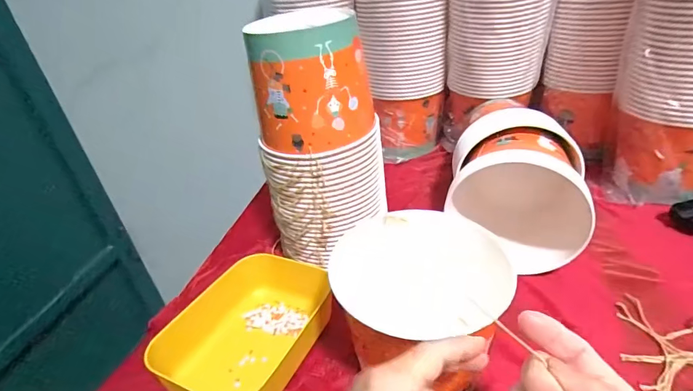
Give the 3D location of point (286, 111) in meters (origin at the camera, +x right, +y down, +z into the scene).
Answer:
(-0.069, -0.095, 0.446)

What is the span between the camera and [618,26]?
22.54 inches

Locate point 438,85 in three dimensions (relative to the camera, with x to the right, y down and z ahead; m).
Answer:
(0.182, -0.215, 0.774)

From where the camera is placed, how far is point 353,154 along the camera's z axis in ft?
1.635

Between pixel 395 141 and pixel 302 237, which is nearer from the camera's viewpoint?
pixel 302 237

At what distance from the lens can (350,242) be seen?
15.27 inches

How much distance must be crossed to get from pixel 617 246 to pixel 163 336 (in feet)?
1.946

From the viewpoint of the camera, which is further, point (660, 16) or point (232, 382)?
point (660, 16)

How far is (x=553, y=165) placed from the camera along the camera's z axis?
1.475 feet

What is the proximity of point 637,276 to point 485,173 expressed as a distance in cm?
23.9

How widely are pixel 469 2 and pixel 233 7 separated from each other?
0.508 m

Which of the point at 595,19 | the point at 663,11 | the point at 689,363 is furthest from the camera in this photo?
the point at 595,19

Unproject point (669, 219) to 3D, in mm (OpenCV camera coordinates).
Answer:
(463, 35, 555)

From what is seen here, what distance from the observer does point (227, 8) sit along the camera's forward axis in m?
0.860

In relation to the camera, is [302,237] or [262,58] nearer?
[262,58]

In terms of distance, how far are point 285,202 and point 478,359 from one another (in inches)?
12.48

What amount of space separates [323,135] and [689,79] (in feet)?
1.617

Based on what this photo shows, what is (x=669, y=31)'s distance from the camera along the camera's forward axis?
52.1cm

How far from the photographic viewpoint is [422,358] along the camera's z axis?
0.233m

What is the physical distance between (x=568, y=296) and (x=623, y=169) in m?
0.297

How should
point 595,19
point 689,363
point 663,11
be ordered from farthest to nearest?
point 595,19, point 663,11, point 689,363

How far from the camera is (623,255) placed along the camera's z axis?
0.528m

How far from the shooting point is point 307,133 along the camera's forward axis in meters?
0.450
